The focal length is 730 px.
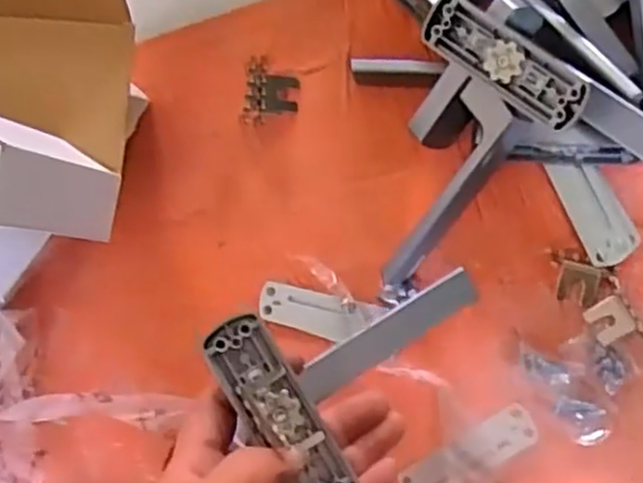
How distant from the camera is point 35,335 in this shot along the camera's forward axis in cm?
53.1

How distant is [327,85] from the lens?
1.573 ft

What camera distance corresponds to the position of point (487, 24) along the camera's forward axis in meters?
0.39

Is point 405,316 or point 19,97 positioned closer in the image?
point 405,316

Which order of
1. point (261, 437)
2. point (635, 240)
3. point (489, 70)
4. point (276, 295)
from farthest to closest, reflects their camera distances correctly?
point (276, 295), point (635, 240), point (489, 70), point (261, 437)

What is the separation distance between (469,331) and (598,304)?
0.08 metres

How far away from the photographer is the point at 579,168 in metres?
0.44

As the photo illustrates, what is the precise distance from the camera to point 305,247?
48.3cm

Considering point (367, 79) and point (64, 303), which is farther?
point (64, 303)

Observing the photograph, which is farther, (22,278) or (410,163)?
(22,278)

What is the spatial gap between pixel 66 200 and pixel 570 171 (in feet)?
0.97

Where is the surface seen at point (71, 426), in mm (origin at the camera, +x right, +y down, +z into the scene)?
(-176, 131, 525)

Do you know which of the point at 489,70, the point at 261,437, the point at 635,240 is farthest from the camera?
the point at 635,240

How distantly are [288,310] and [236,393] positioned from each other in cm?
16.0

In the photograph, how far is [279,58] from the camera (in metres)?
0.48

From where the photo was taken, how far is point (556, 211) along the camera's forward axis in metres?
0.45

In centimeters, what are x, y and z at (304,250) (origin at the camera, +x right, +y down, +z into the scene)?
(-1.1, 0.6, 48.3)

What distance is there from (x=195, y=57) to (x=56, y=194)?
15.1 centimetres

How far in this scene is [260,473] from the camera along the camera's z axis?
0.982 feet

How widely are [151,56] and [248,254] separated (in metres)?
0.15

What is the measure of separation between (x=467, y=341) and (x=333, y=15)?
22.9 centimetres

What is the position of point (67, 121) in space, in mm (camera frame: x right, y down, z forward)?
(-156, -74, 455)

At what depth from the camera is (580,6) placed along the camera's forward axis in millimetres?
416
